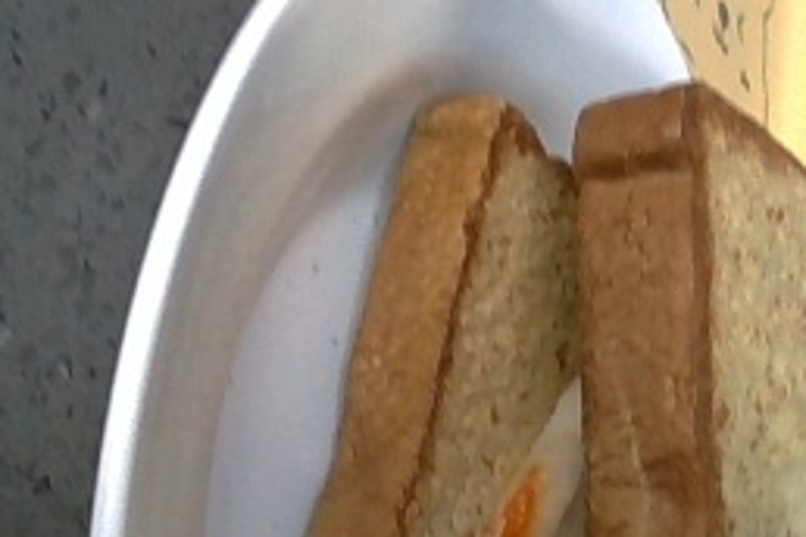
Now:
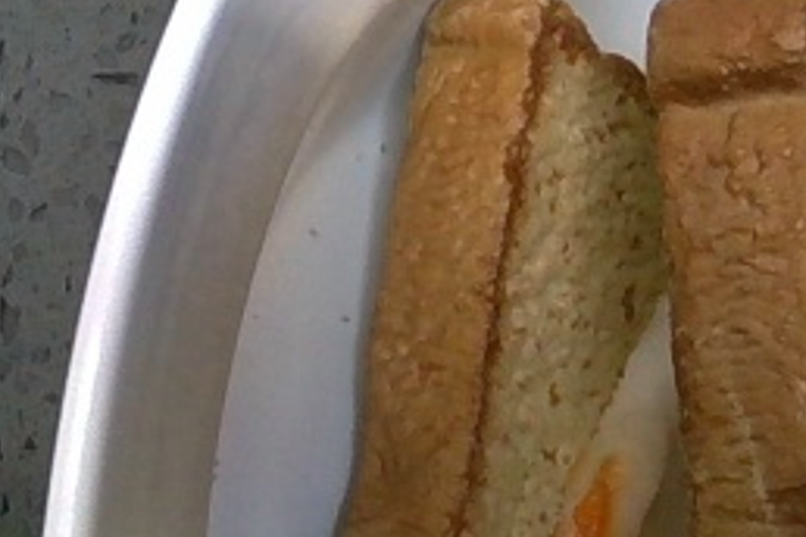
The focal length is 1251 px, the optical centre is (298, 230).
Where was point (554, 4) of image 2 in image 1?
[510, 109]
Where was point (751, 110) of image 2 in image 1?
[644, 184]
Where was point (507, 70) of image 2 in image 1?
[471, 153]
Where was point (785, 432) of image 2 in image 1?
[655, 417]
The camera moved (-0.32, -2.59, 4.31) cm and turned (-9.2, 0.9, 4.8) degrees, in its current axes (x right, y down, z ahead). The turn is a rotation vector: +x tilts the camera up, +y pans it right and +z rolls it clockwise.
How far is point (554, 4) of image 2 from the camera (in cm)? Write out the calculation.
In image 1: (510, 109)
Lens distortion: small
With the camera's turn undone = (510, 109) rotated by (9.2, -0.9, -4.8) degrees = (476, -115)
Disparity in y = -115 - 4 = -119 px
Pixels from centre = -115 - 230 = -345 px
Depth = (focal length * move down - pixels from centre * move ahead) / disparity = (1251 * (-2.59) - (-345) * 4.31) / (-119) = (-3240.09 - (-1486.95)) / (-119) = -1753.14 / (-119) = 14.7 cm
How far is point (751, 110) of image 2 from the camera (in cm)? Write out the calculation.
In image 1: (644, 184)
Lens distortion: small
With the camera's turn undone = (644, 184) rotated by (9.2, -0.9, -4.8) degrees = (616, -48)
Disparity in y = -48 - 110 = -158 px
Pixels from centre = -48 - 230 = -278 px
Depth = (focal length * move down - pixels from centre * move ahead) / disparity = (1251 * (-2.59) - (-278) * 4.31) / (-158) = (-3240.09 - (-1198.18)) / (-158) = -2041.91 / (-158) = 12.9 cm
